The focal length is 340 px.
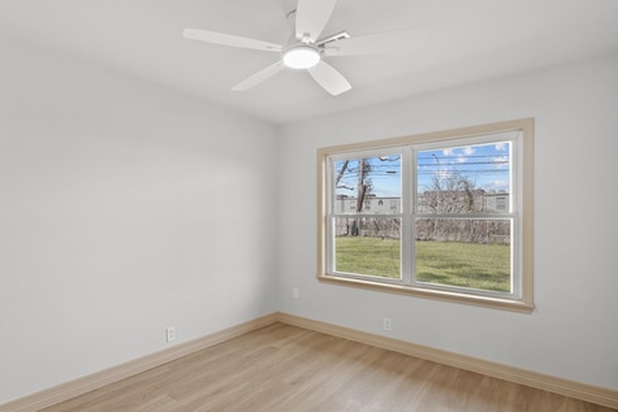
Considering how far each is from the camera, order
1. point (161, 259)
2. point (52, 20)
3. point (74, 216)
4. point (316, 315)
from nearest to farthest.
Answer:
1. point (52, 20)
2. point (74, 216)
3. point (161, 259)
4. point (316, 315)

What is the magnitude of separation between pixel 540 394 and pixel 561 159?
179 centimetres

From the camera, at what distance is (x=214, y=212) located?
3.49m

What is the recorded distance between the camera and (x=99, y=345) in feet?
7.99

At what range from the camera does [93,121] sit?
249cm

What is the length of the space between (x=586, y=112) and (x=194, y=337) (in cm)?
375

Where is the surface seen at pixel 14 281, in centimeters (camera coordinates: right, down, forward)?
(-195, 50, 201)

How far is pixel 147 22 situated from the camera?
2031 millimetres

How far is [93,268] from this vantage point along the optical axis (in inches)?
95.7

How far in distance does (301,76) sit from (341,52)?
1015 mm

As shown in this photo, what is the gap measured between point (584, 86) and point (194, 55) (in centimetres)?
288

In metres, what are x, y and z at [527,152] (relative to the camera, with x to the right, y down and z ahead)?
(1.72, -0.41, 2.95)

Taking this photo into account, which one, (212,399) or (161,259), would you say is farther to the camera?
(161,259)

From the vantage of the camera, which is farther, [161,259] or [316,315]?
[316,315]

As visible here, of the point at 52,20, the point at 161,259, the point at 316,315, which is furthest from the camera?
the point at 316,315

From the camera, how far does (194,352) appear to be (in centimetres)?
313

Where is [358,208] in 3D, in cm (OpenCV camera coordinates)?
(54, 4, 398)

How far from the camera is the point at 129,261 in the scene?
8.78 ft

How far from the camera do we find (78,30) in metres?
2.07

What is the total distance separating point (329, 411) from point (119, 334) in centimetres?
176

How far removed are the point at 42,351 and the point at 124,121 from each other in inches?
72.4

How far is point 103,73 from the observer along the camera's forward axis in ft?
8.41

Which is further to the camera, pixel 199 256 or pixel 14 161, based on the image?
pixel 199 256
